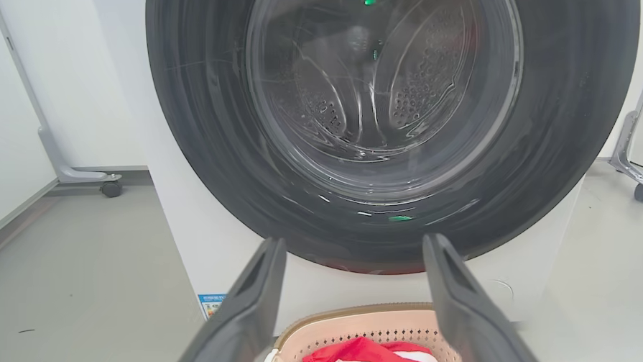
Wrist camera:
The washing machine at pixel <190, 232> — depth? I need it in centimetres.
49.0cm

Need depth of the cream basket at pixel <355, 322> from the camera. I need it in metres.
0.481m

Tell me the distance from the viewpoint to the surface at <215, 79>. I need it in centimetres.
39.1cm

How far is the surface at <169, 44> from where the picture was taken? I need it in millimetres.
358mm

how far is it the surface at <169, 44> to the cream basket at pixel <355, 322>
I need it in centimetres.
40.7cm

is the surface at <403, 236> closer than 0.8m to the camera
yes

